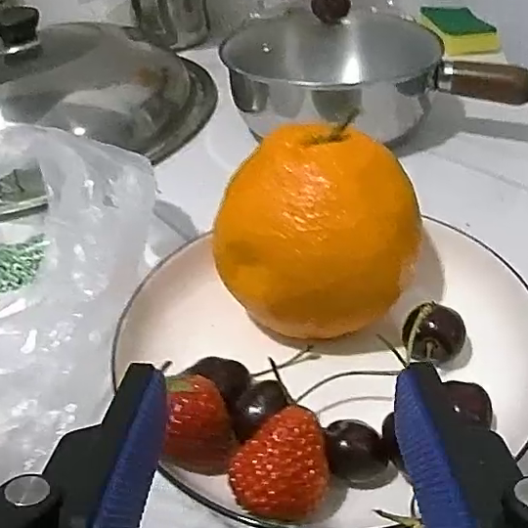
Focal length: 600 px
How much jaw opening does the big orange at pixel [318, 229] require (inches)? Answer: Approx. 3.3 inches
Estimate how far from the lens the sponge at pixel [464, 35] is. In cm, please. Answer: Approx. 57.6 centimeters
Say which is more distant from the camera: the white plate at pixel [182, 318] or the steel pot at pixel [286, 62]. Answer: The steel pot
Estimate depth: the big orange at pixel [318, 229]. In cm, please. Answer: Approx. 22.8 centimeters
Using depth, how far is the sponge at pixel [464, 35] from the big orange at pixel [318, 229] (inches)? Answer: Approx. 17.1 inches
